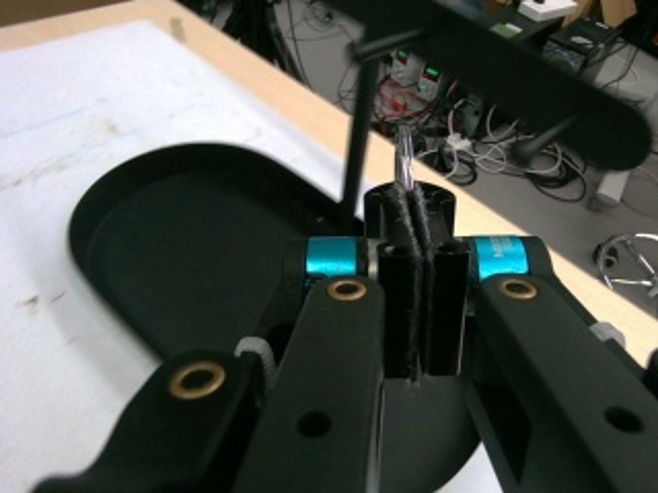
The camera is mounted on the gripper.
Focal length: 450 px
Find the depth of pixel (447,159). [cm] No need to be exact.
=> 153 cm
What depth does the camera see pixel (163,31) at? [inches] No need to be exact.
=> 21 in
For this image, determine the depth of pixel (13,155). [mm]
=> 373 mm
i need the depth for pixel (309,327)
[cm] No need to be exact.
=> 7 cm
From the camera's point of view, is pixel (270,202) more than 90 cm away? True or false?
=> False
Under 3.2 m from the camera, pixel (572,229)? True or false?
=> True
